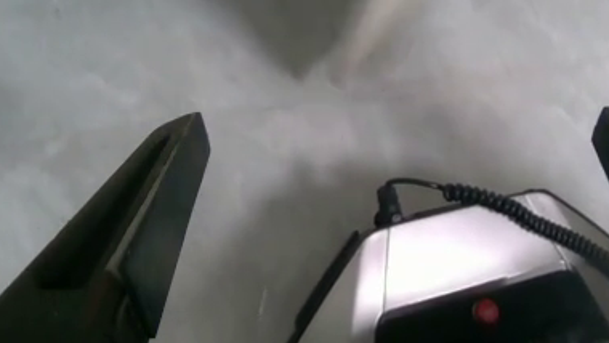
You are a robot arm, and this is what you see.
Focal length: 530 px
the point at (x=247, y=76) distance from viewpoint ... 841 millimeters
the point at (x=516, y=156) distance from viewpoint ... 867 millimeters
the point at (x=234, y=140) distance from viewpoint ... 818 millimeters
the point at (x=326, y=32) distance from viewpoint ... 871 millimeters
the point at (x=223, y=156) distance from viewpoint ... 812 millimeters
the point at (x=247, y=273) distance from viewpoint ... 784 millimeters
the point at (x=58, y=114) depth estimate ... 794 millimeters
